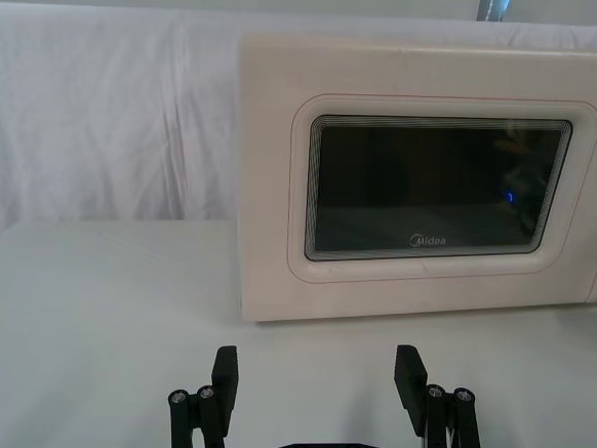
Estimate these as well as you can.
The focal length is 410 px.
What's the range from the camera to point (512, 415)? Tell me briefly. Point (512, 415) lies at roughly 29.8 cm from the camera.
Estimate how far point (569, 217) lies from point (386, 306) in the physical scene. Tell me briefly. The segment joining point (386, 306) and point (569, 217) has a length of 18.7 cm.
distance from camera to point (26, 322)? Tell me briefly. Looking through the camera, point (26, 322) is about 38.2 cm away.
